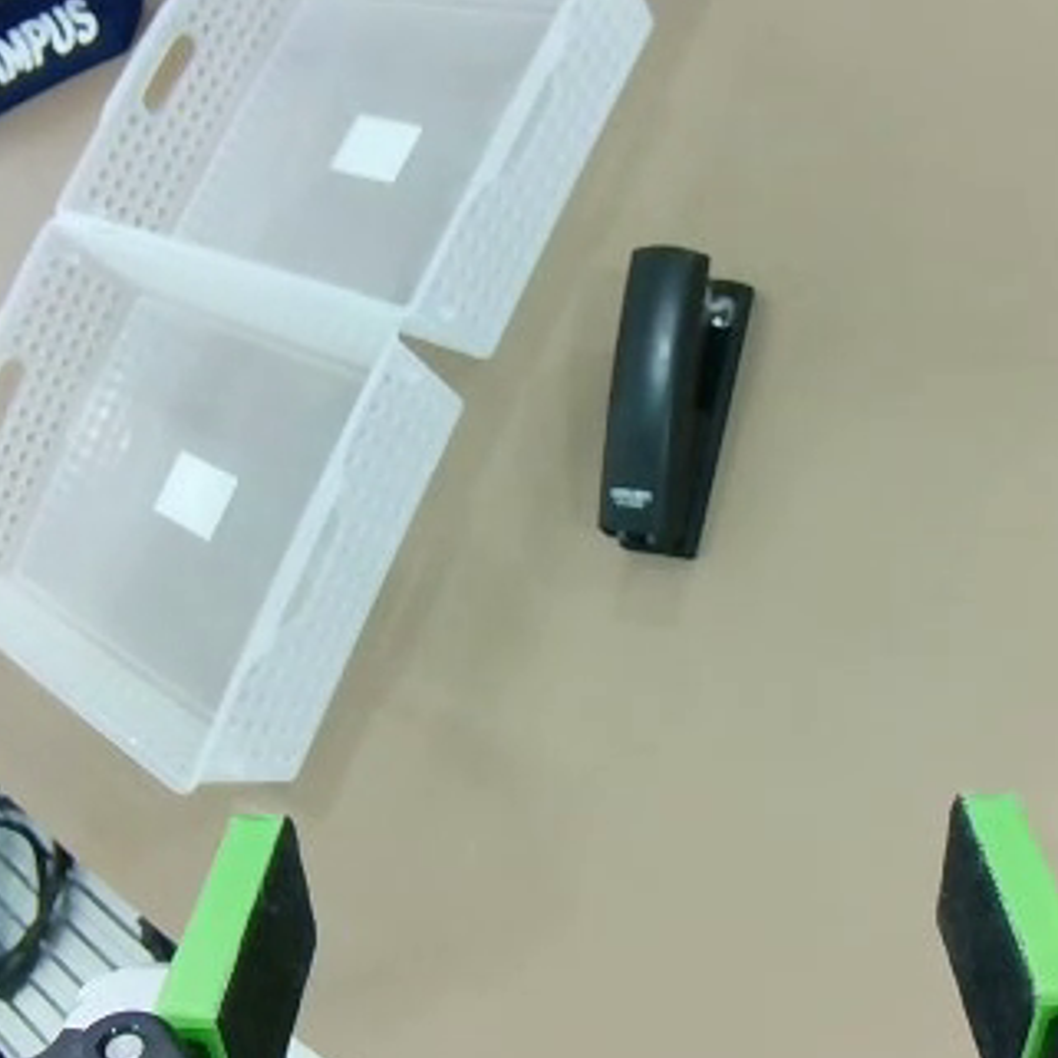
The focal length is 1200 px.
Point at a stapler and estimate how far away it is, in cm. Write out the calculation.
Position in the image: (670, 393)
Opposite edges: (637, 552), (697, 251)
Span in the image = √((697 − 637)² + (552 − 251)²) = 307 px
True span ≈ 11.7 cm
Depth = focal length × true span ÷ span in the image = 1200 × 11.7 ÷ 307 = 45.7 cm
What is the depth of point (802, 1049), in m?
0.398
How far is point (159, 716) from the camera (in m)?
0.534
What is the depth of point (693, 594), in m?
0.470
